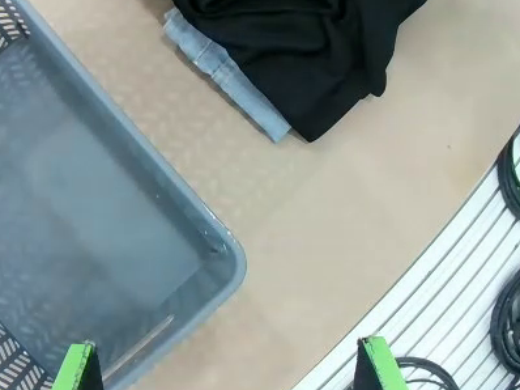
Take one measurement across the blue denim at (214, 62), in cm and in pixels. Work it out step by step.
True span ≈ 15.5 cm
Endpoints: (166, 13), (285, 133)
Span in pixels = √((285 − 166)² + (133 − 13)²) = 169 px
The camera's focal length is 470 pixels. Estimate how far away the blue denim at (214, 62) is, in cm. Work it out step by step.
Depth = focal length × true span ÷ span in pixels = 470 × 15.5 ÷ 169 = 43.1 cm
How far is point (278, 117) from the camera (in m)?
0.418
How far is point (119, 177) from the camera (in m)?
0.419
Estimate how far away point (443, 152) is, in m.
0.450
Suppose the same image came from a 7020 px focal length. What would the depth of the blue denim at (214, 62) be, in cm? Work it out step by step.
Depth = focal length × true span ÷ span in pixels = 7020 × 15.5 ÷ 169 = 643.8 cm
